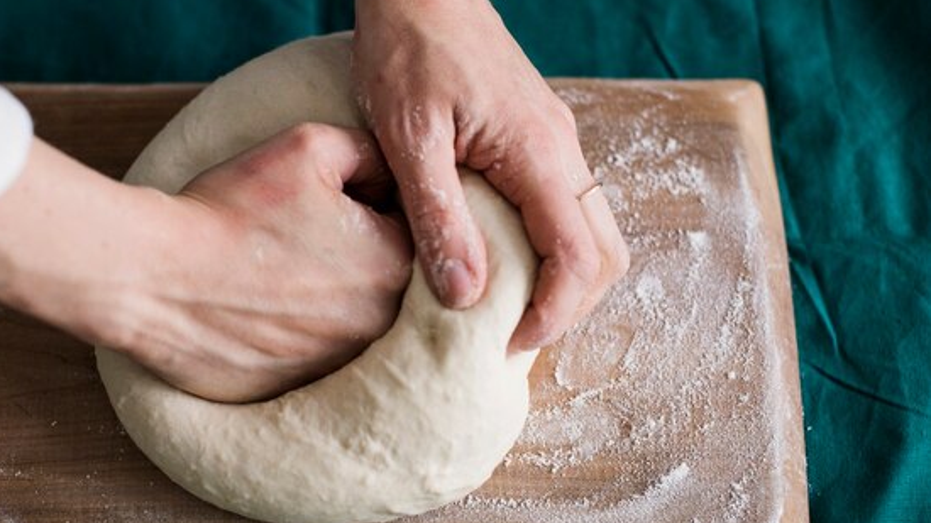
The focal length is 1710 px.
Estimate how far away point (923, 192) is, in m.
1.031
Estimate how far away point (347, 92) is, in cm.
86.9
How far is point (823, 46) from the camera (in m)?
1.077
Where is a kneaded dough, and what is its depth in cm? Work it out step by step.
Pixel: (368, 403)
Endpoints: (249, 65), (391, 518)
Size in pixels = √((391 - 249)² + (518 - 65)²) = 475 px
True size ≈ 23.0 cm
Distance from the camera = focal length × true size / size in pixels = 1710 × 23.0 / 475 = 82.8 cm
